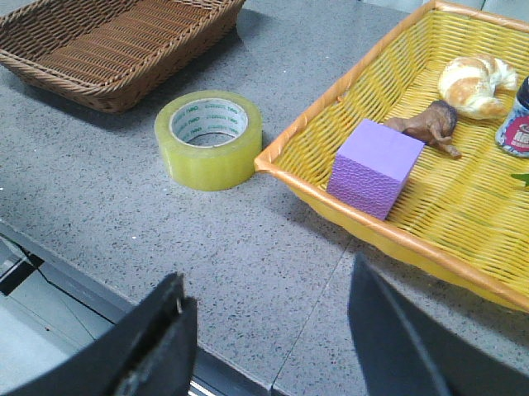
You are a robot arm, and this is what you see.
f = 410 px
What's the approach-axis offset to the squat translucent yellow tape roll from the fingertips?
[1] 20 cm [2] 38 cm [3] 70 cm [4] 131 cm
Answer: [2] 38 cm
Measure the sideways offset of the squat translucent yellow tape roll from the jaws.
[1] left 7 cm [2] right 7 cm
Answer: [1] left 7 cm
